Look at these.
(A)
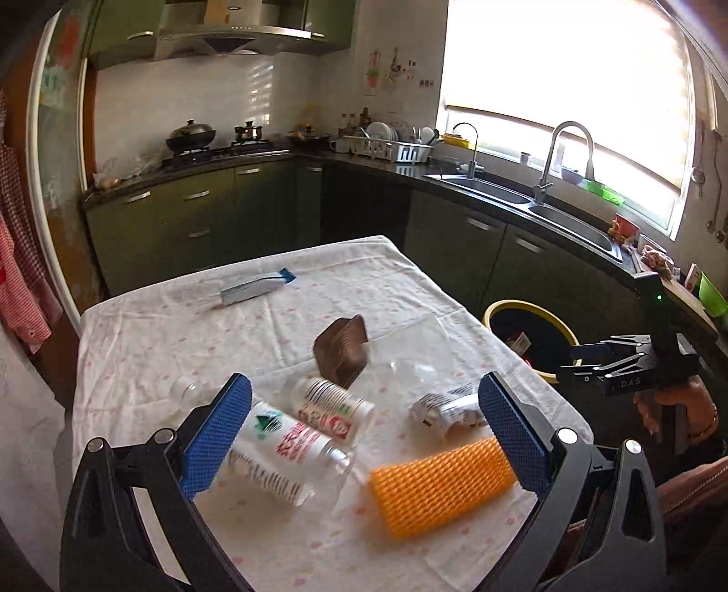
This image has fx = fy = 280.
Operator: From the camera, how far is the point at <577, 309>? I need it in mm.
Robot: 671 mm
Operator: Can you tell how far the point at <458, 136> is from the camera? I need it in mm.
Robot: 1265 mm
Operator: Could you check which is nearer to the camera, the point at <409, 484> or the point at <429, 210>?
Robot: The point at <409, 484>
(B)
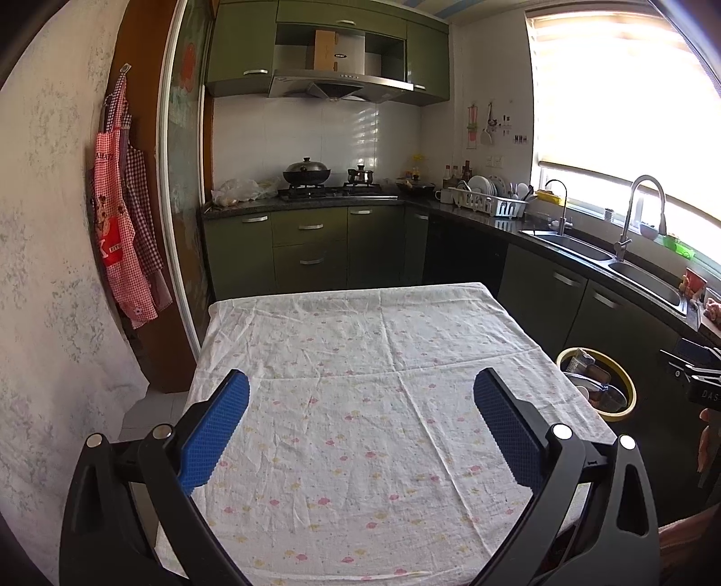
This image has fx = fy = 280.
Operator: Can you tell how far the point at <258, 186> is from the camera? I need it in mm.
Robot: 1654 mm
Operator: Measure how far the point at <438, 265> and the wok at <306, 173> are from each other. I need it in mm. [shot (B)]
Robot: 970 mm
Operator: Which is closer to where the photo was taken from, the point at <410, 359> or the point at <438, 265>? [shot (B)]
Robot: The point at <410, 359>
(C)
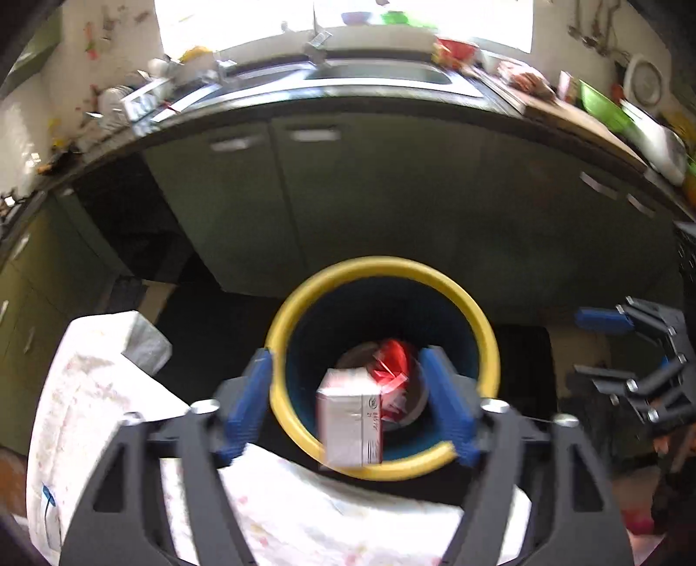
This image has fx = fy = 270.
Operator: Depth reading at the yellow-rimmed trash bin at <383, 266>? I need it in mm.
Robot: 298 mm
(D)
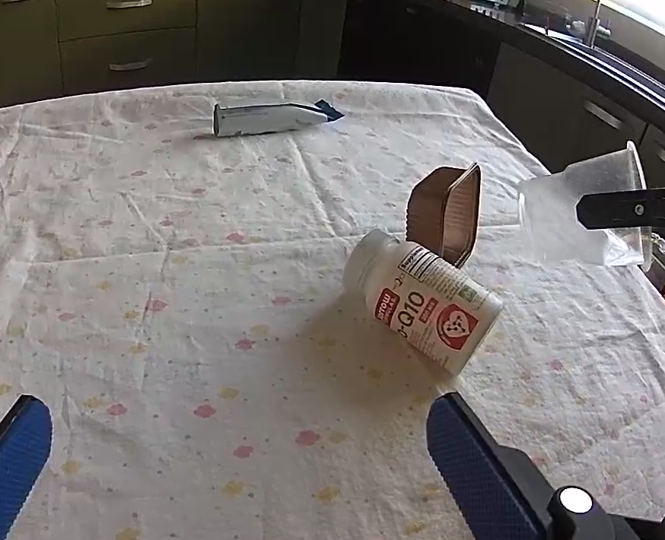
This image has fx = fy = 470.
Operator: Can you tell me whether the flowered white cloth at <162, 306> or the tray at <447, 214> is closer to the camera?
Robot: The flowered white cloth
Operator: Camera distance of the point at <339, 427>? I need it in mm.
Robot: 208 mm
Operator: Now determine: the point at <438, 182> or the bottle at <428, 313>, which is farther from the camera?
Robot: The point at <438, 182>
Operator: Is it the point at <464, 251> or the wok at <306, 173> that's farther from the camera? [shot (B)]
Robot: The wok at <306, 173>
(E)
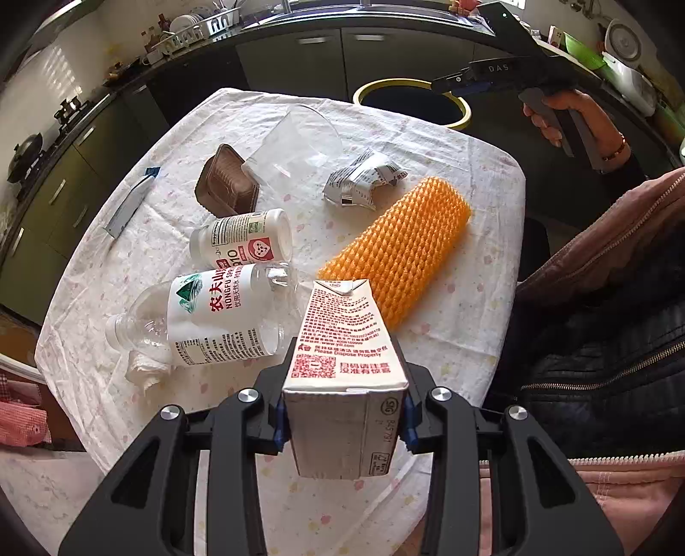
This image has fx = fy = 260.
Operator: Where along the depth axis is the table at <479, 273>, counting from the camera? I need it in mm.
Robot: 202 mm
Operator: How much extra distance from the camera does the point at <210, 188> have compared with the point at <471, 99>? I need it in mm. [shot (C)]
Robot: 225 mm
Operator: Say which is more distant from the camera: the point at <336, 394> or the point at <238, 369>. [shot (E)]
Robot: The point at <238, 369>
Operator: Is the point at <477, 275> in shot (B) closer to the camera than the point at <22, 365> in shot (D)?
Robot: No
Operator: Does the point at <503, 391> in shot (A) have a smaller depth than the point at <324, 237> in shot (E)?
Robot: Yes
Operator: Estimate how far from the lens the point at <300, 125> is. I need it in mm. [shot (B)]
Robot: 1726 mm
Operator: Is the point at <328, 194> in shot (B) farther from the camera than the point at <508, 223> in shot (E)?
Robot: Yes
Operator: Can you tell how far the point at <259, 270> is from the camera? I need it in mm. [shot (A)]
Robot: 444 mm
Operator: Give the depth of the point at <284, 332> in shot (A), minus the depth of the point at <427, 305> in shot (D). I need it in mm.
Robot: 133 mm
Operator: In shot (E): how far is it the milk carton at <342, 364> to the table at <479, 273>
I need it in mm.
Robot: 167 mm
